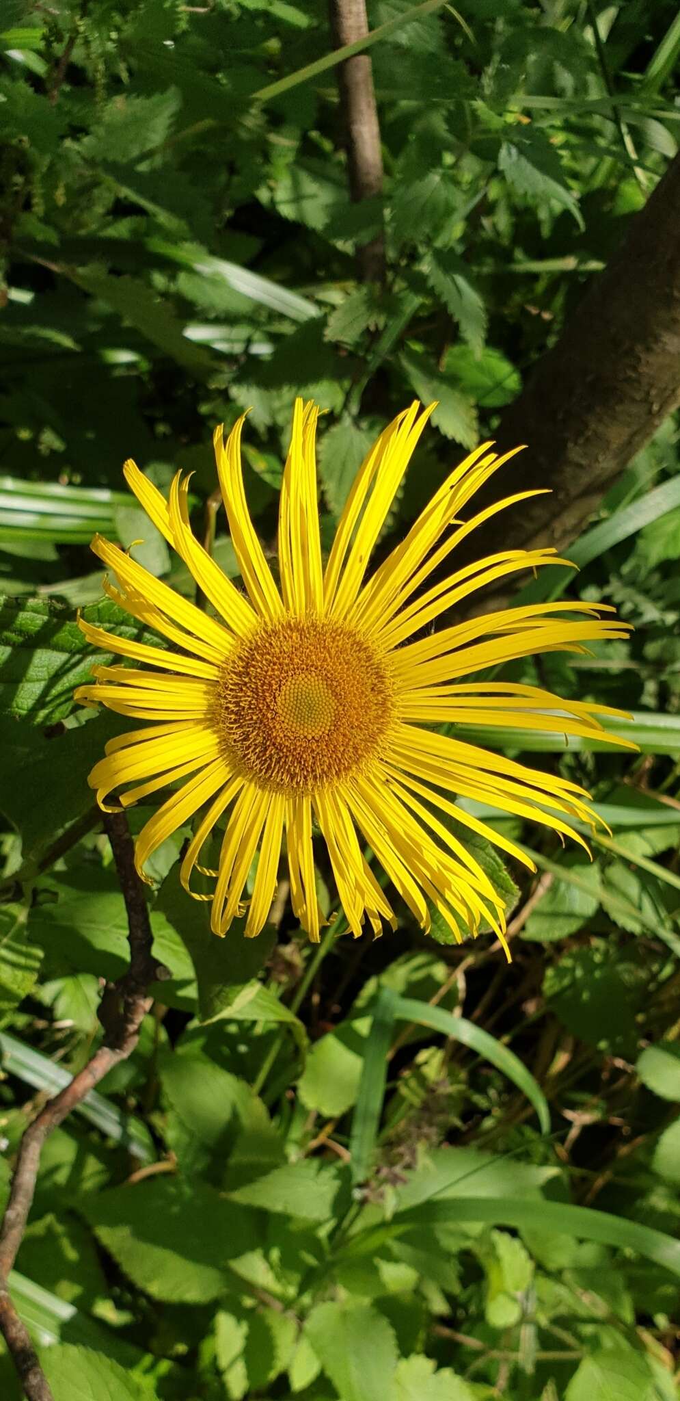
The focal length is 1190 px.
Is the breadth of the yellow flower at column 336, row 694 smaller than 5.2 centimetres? no
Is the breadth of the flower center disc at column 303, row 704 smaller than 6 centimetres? yes
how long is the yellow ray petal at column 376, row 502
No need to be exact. around 3 centimetres
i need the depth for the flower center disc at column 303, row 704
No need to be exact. around 19 centimetres
